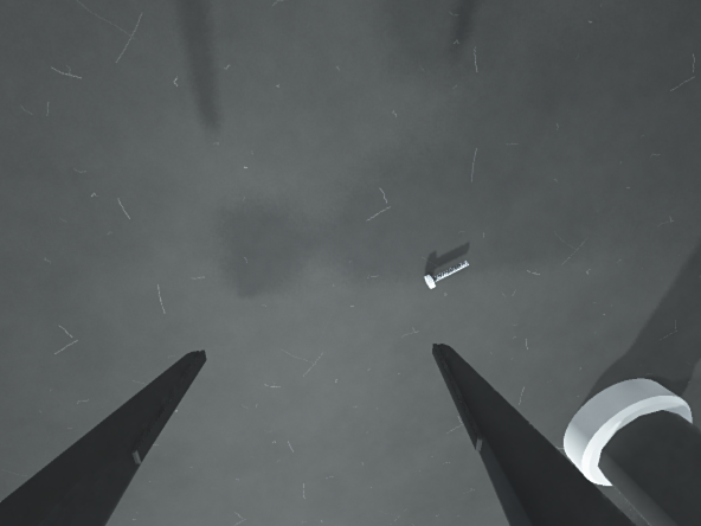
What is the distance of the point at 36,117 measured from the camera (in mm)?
118

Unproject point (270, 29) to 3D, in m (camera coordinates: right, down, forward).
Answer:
(-0.031, -0.090, 0.120)

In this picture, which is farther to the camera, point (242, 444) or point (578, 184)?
point (242, 444)

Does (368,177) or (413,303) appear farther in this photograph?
(413,303)

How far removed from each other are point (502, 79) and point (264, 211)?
0.124 metres

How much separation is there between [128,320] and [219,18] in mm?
138

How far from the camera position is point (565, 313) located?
197mm

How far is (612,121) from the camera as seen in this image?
6.17 inches

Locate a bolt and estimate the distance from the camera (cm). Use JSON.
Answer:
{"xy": [444, 274], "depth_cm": 16.6}

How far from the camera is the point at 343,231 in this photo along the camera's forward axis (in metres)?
0.154

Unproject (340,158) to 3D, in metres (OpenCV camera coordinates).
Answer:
(-0.005, -0.048, 0.141)

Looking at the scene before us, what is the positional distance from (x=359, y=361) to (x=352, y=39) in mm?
160

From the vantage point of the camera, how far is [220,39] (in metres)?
0.119

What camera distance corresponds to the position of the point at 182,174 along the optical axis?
0.133m

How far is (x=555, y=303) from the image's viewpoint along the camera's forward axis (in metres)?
0.193

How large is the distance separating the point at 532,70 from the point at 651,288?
0.165 meters

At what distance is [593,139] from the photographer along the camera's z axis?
0.158m
